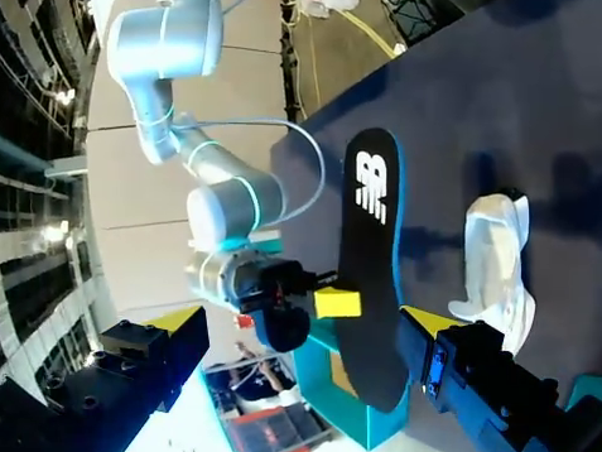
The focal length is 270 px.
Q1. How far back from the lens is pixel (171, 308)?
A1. About 211.6 cm.

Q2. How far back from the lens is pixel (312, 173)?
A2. About 84.7 cm.

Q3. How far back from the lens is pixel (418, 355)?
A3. About 8.1 cm.

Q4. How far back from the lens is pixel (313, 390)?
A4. About 82.3 cm.

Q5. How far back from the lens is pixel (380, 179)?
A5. About 19.9 cm.

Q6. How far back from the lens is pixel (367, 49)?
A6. About 146.7 cm.

